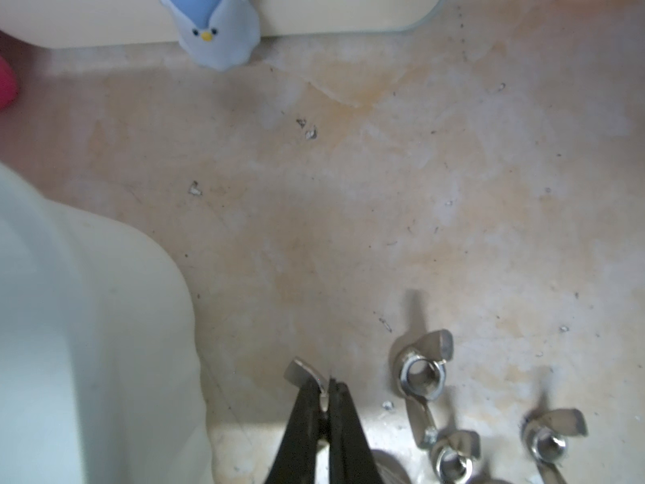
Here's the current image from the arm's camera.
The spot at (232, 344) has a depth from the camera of 11.3 centimetres.
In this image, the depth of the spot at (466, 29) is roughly 11.8 centimetres.
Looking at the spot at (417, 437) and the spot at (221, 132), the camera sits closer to the spot at (417, 437).
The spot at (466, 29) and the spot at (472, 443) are 15.9 centimetres apart.
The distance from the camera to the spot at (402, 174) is 11.5 centimetres.
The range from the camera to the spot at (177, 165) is 11.7 centimetres.
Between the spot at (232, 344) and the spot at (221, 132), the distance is 8.4 centimetres.
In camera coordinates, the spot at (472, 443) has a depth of 9.7 centimetres.
